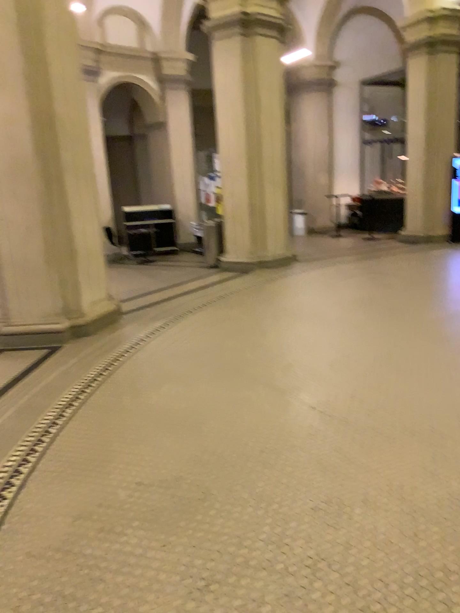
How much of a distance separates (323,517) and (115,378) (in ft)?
7.56

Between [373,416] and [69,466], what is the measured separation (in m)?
1.88

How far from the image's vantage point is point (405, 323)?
488 cm

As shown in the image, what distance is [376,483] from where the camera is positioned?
8.34 feet

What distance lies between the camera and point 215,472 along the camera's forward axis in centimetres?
275

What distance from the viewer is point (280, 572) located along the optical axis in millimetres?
2041

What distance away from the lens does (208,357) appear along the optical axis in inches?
176

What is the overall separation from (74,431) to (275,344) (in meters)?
1.96

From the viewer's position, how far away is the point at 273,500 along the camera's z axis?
97.0 inches

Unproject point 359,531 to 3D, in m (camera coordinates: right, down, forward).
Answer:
(0.57, 1.01, 2.21)

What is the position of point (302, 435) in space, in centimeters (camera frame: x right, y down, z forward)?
(44, 82, 306)

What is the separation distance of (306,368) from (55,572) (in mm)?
2465

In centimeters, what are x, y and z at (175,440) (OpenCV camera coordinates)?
(-33, 86, 311)

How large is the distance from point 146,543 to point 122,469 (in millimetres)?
659

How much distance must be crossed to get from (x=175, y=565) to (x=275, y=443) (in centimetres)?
106

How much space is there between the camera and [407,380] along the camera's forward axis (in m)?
3.78

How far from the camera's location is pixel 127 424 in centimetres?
337

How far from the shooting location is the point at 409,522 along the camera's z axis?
2.25 meters
